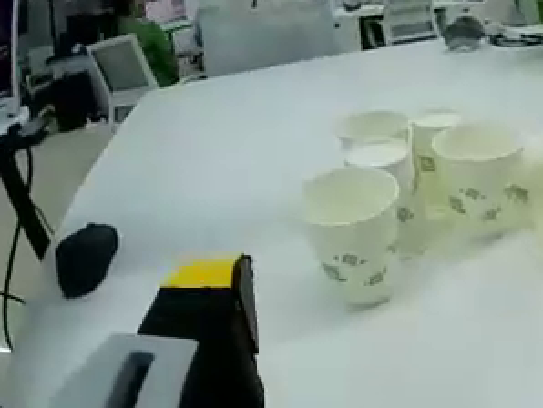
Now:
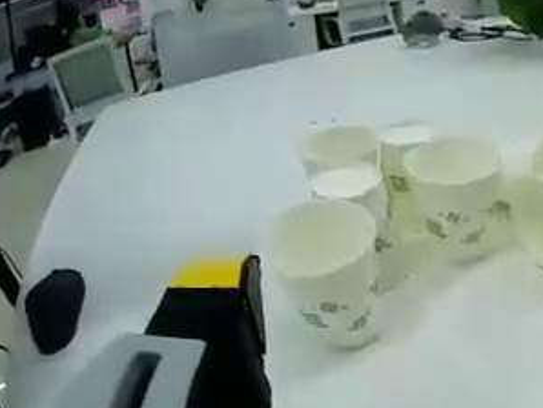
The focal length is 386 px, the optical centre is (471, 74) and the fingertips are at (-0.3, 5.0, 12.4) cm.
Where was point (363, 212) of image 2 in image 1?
[389, 178]
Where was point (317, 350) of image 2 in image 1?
[333, 305]
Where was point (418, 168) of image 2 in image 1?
[444, 147]
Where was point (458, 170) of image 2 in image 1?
[481, 148]
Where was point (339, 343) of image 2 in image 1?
[355, 300]
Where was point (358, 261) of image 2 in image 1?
[380, 217]
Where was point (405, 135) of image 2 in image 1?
[436, 120]
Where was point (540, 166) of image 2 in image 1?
out of view
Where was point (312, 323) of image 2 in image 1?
[331, 277]
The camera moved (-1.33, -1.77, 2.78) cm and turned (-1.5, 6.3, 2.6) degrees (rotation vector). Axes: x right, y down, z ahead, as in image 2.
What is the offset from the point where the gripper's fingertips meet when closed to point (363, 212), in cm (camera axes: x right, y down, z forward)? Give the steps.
In image 1: (389, 178)
Lens distortion: too large to triangulate
Depth ≈ 22.2 cm
Right of the camera ≈ -6.7 cm
Down from the camera ≈ 8.6 cm
Offset = (right, down, depth) - fingertips = (-6.7, 8.6, 22.2) - (-0.3, 5.0, 12.4) = (-6.4, 3.6, 9.8) cm
If I closed now, would that point be between the fingertips? no
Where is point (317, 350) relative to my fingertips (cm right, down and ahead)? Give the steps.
In image 1: (333, 305)
Lens distortion: too large to triangulate
Depth ≈ 19.3 cm
Right of the camera ≈ -10.2 cm
Down from the camera ≈ 18.4 cm
Offset = (right, down, depth) - fingertips = (-10.2, 18.4, 19.3) - (-0.3, 5.0, 12.4) = (-9.9, 13.4, 6.9) cm
If I closed now, would that point be between the fingertips? no
